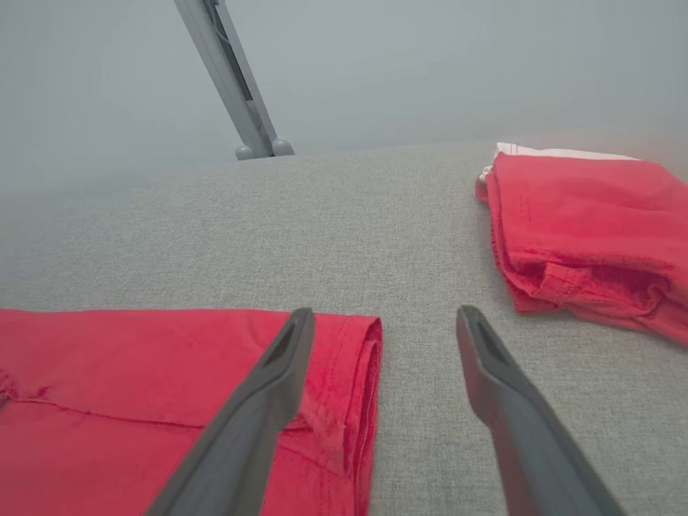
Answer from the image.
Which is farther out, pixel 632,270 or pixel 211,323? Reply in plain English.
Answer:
Comparing how far pixel 632,270 and pixel 211,323 are from the camera, the farther is pixel 211,323.
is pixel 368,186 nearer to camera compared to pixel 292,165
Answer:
yep
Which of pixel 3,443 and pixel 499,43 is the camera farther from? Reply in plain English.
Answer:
Depth comparison of pixel 3,443 and pixel 499,43: the farther is pixel 499,43.
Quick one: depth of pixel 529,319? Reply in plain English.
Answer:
The scene depth at pixel 529,319 is 20.8 cm.
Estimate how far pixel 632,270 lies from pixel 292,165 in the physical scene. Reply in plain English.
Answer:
Measured in 3D, the distance from pixel 292,165 to pixel 632,270 is 33.9 cm.
